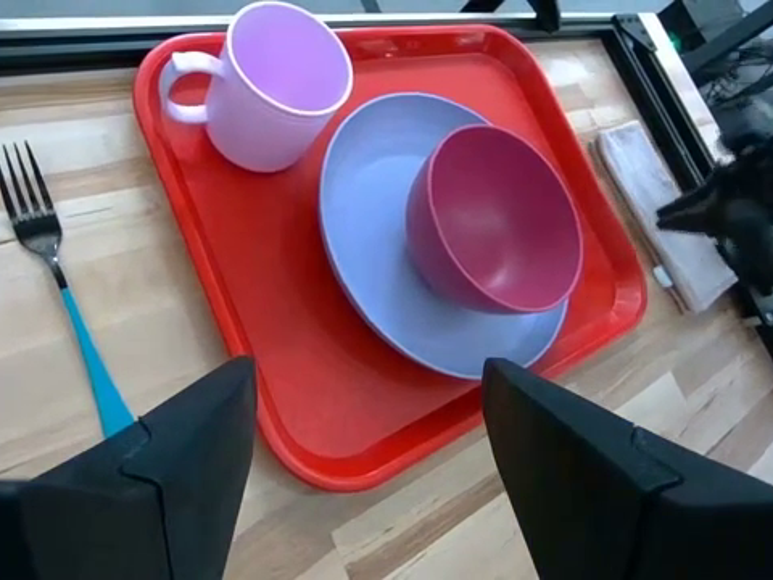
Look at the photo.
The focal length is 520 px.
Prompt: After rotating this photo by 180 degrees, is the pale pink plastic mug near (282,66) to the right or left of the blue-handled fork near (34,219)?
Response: Left

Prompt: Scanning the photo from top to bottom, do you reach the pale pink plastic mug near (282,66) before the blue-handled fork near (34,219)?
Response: Yes

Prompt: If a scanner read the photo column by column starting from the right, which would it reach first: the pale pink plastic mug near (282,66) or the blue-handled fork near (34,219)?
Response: The pale pink plastic mug

